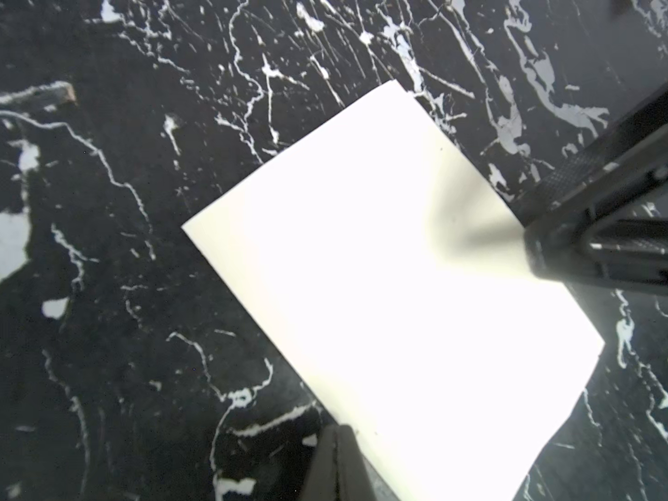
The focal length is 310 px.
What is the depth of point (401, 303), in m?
0.11
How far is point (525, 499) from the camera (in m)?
0.11
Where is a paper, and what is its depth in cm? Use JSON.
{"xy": [361, 243], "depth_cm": 11.4}
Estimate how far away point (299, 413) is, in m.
0.10
